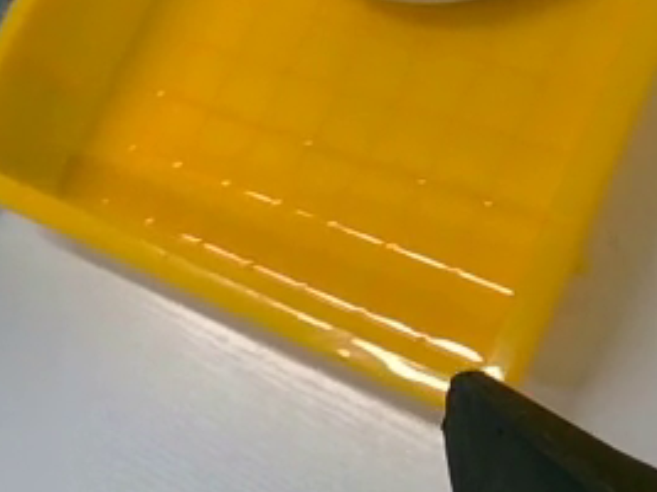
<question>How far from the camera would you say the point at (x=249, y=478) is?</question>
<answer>14.2 inches from the camera.</answer>
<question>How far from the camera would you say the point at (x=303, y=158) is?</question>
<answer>15.5 inches from the camera.</answer>
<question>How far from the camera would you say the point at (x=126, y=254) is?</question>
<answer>13.2 inches from the camera.</answer>
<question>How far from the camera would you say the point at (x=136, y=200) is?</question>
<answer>16.2 inches from the camera.</answer>
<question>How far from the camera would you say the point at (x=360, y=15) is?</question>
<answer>15.9 inches from the camera.</answer>
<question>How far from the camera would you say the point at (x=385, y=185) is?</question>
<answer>14.9 inches from the camera.</answer>
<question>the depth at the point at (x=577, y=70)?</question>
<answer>Around 14.4 inches.</answer>
